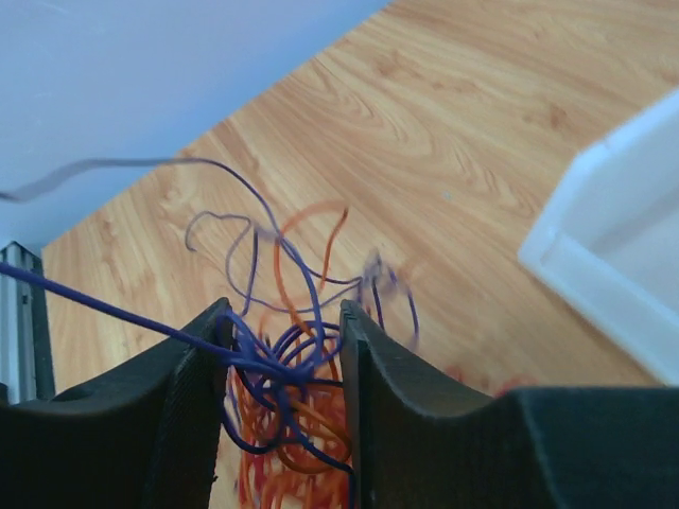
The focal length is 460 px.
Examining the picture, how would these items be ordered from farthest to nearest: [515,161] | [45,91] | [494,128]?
[45,91]
[494,128]
[515,161]

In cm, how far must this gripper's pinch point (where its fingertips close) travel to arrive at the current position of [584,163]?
18.0

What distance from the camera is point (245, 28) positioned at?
52.3cm

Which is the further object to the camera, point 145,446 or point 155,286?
point 155,286

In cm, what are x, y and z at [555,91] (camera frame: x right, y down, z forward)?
(17.4, -13.2, 38.1)

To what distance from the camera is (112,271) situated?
0.440m

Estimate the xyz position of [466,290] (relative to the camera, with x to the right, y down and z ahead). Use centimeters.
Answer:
(8.3, 2.3, 30.7)

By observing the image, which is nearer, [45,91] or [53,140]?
[45,91]

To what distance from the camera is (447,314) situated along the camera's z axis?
0.302m

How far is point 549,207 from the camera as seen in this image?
0.846 feet

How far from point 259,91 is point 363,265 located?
334 millimetres

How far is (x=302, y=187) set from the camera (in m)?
0.417

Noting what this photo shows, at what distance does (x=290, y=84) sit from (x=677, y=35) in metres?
0.355

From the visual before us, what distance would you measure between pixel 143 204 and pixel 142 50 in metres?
0.169

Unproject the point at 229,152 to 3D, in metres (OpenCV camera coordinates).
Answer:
(-0.120, -0.111, 0.487)

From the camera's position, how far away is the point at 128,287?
0.418m

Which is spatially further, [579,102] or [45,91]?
[45,91]

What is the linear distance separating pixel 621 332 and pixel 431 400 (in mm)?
206

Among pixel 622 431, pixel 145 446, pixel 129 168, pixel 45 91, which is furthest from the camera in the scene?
pixel 129 168

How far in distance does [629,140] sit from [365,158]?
0.700 feet

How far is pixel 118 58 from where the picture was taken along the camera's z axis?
0.475 meters

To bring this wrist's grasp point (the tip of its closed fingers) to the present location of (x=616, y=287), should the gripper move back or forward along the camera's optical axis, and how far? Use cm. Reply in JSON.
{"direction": "forward", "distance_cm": 8.6}

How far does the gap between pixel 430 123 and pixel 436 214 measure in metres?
0.104

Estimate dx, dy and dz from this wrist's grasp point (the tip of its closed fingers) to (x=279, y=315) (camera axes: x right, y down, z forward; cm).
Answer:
(-2.9, 2.8, 19.6)

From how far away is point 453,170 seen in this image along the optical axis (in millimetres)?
369

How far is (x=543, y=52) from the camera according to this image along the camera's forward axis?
0.413 meters

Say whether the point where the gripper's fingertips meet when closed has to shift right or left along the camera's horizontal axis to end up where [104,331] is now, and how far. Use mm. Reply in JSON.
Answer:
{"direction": "left", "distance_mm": 195}
